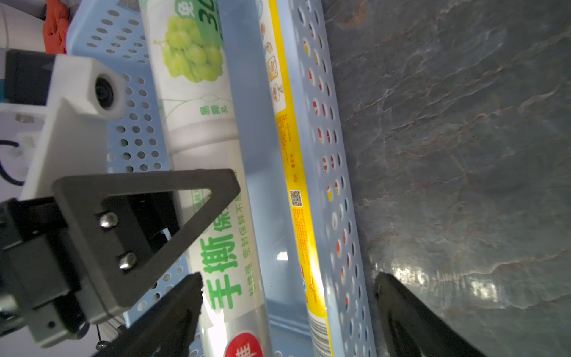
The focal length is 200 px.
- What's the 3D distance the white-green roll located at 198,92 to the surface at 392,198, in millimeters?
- Around 141 millimeters, point to point.
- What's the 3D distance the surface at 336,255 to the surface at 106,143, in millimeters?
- Around 161 millimeters, point to point.
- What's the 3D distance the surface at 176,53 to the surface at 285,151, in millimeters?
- Around 83 millimeters, point to point.
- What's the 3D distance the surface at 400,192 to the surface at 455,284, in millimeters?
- Around 63 millimeters, point to point.
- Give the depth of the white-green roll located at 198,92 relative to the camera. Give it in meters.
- It's 0.119 meters away.
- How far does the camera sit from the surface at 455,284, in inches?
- Maybe 5.0 inches.
